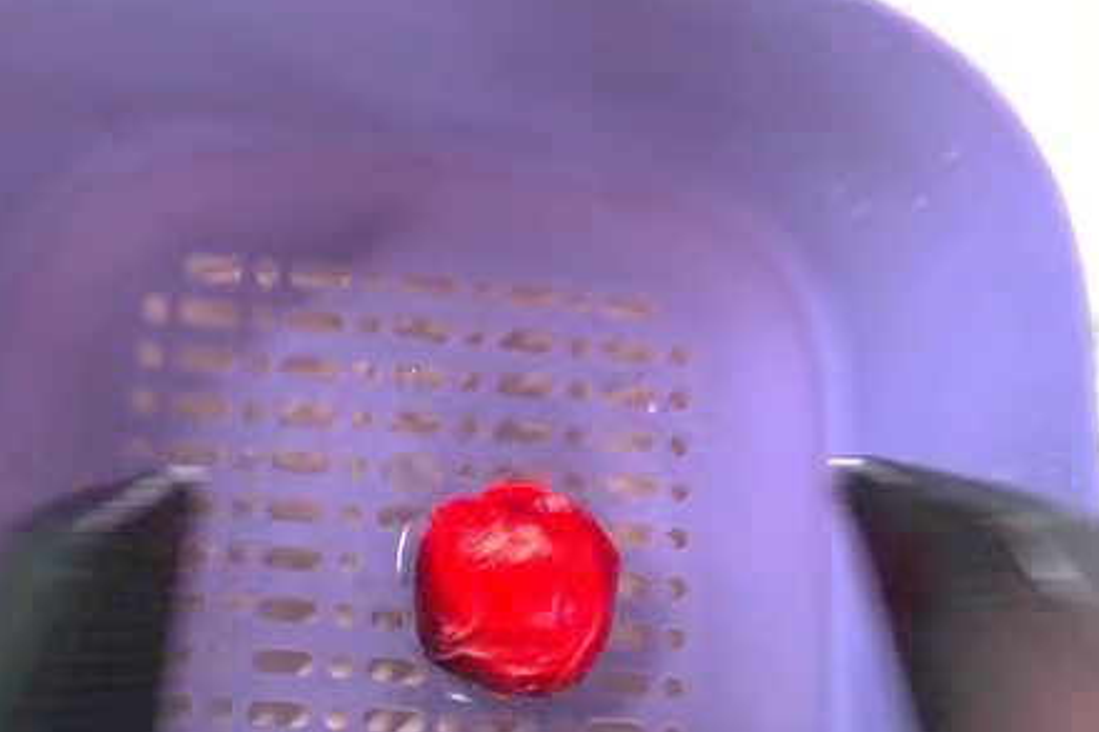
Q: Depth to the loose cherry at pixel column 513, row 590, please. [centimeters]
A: 14
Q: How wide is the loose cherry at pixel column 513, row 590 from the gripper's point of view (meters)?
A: 0.03
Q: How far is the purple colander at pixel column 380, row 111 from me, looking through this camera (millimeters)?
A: 153
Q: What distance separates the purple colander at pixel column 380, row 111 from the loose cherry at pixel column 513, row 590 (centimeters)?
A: 8
